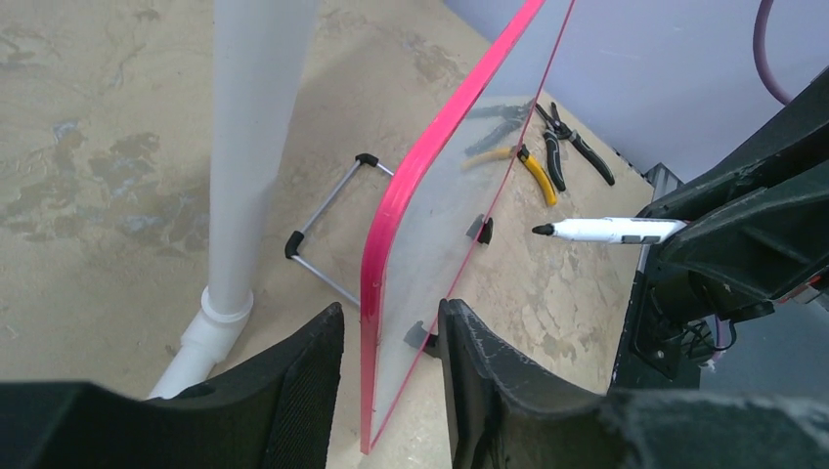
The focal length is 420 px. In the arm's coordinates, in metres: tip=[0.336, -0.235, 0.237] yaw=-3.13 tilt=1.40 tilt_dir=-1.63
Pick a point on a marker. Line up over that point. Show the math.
Marker: at (599, 230)
Going straight down, the gripper lands at: (395, 309)
Offset right in the picture ≈ 0.059 m
Offset up in the picture ≈ 0.022 m
Picture right, in the arm's axes = (cos(yaw), sin(yaw)) = (cos(-3.13), sin(-3.13)) = (-1.000, -0.012)
Picture up, in the arm's axes = (-sin(yaw), cos(yaw)) = (0.012, -1.000)
Move = offset right × picture right + offset up × picture up = 0.059 × (-1.000, -0.012) + 0.022 × (0.012, -1.000) = (-0.059, -0.023) m
Goal = tip + move = (0.336, -0.235) + (-0.059, -0.023) = (0.277, -0.258) m
Length of the move = √((-0.059)² + (-0.023)²) = 0.063 m
Lined up to begin with (within 0.02 m)? 0.063 ≥ 0.02, so no
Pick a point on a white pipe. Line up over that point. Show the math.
White pipe: at (263, 28)
Going straight down, the gripper lands at: (395, 309)
Offset right in the picture ≈ -0.059 m
Offset up in the picture ≈ 0.047 m
Picture right, in the arm's axes = (cos(yaw), sin(yaw)) = (cos(-3.13), sin(-3.13)) = (-1.000, -0.012)
Picture up, in the arm's axes = (-sin(yaw), cos(yaw)) = (0.012, -1.000)
Move = offset right × picture right + offset up × picture up = -0.059 × (-1.000, -0.012) + 0.047 × (0.012, -1.000) = (0.060, -0.046) m
Goal = tip + move = (0.336, -0.235) + (0.060, -0.046) = (0.396, -0.281) m
Length of the move = √(0.060² + (-0.046)²) = 0.076 m
Lined up to begin with (within 0.02 m)? 0.076 ≥ 0.02, so no
